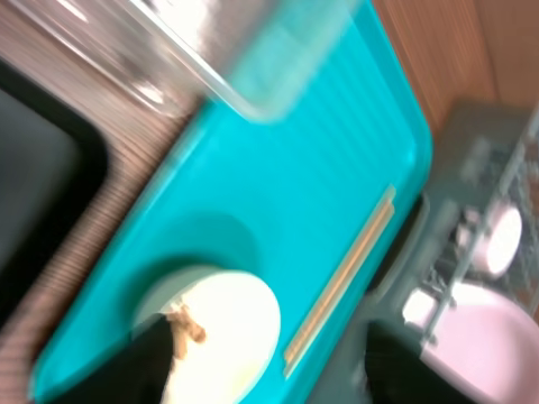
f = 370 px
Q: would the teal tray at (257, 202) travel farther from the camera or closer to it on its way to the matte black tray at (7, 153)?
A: closer
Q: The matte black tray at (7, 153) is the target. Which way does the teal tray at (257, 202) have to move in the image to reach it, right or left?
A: left
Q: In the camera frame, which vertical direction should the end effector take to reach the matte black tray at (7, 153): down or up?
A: up
